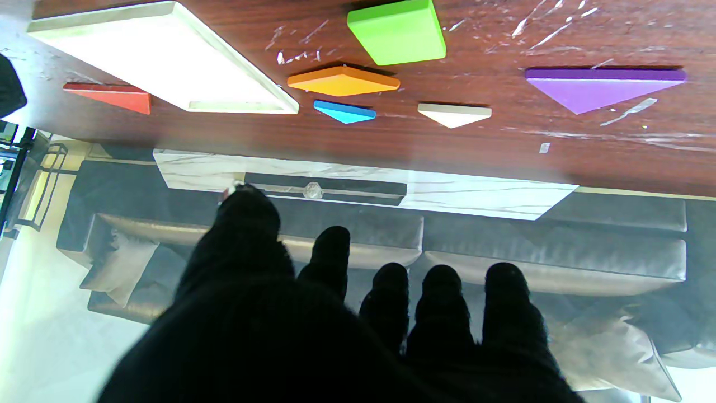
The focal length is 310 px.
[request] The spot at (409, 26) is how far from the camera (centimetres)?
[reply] 17.2 centimetres
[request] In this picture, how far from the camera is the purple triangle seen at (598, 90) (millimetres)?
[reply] 216 millimetres
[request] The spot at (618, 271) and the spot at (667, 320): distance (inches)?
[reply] 4.1 inches
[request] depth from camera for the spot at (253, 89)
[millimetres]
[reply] 278 millimetres
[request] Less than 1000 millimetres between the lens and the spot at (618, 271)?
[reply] yes
